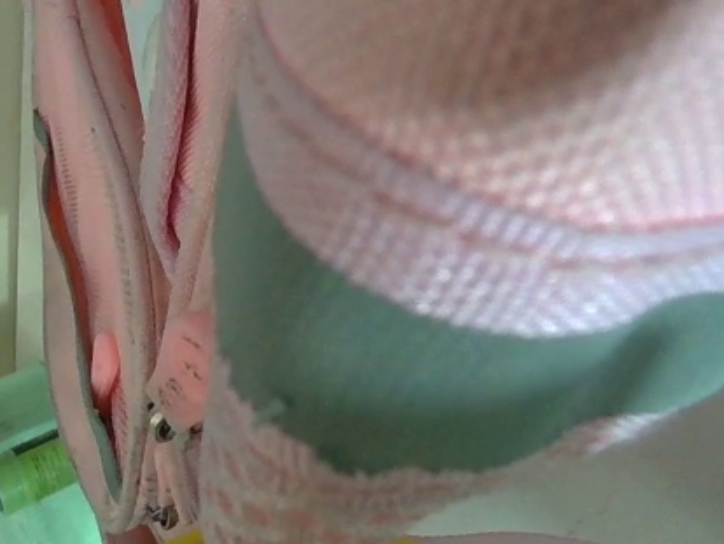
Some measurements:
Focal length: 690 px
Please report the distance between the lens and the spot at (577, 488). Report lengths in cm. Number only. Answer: 23.4
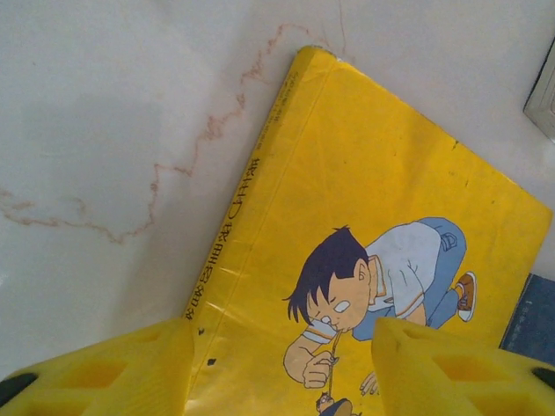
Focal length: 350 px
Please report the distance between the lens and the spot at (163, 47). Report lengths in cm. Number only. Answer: 9.8
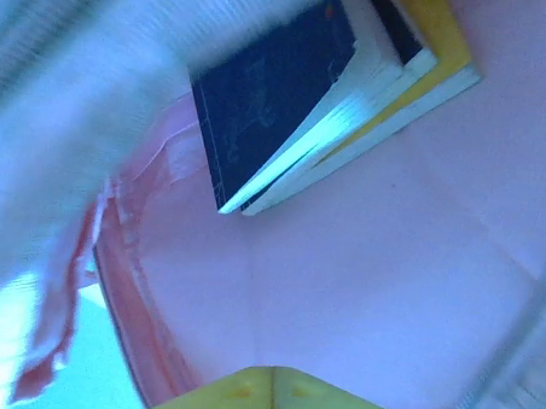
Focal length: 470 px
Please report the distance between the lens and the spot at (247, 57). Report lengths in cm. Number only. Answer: 26.9
